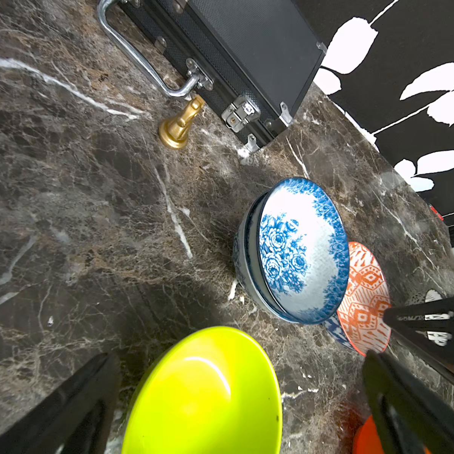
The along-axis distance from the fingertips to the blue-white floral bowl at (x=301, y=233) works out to 17.6 cm.
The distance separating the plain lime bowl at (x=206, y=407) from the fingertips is 13.7 cm.
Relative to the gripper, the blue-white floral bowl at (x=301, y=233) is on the right.
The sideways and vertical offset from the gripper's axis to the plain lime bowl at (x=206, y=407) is 2.7 cm to the left and 12.3 cm down.
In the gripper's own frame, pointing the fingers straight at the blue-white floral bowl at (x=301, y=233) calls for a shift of 6.5 cm to the right and 4.8 cm down.
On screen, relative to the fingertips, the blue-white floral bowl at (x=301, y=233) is higher.
